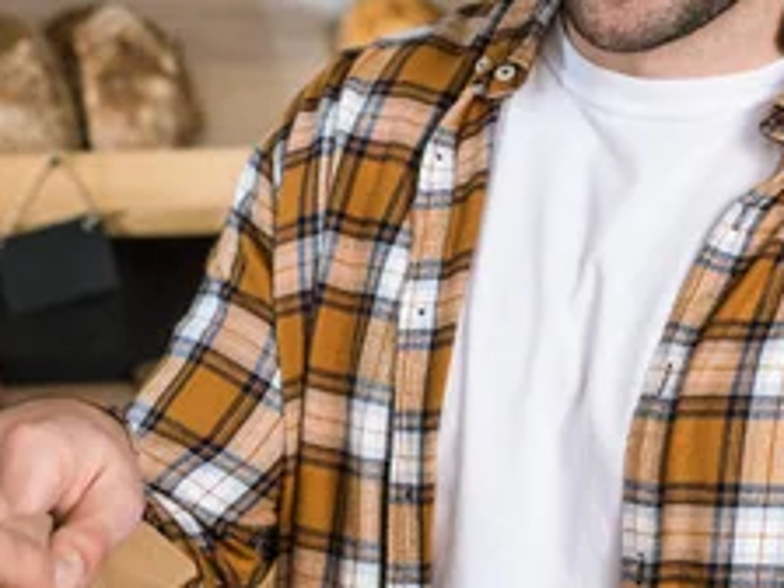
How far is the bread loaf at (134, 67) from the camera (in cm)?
284.0
